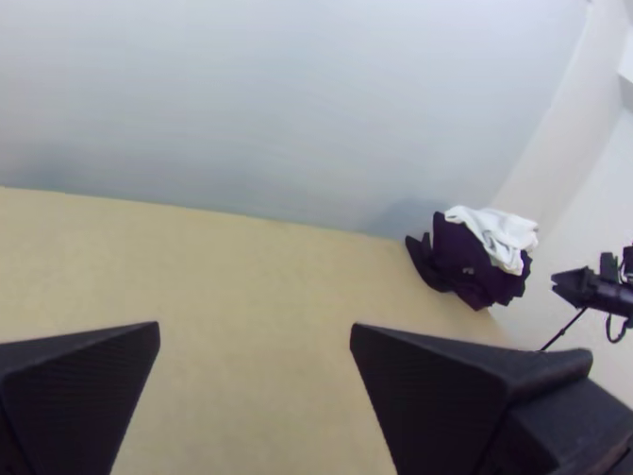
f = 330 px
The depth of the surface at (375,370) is 9.4 cm.
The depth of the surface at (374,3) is 54.3 cm.
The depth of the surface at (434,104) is 76.9 cm.
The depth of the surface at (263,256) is 56.5 cm.
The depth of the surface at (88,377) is 5.4 cm.
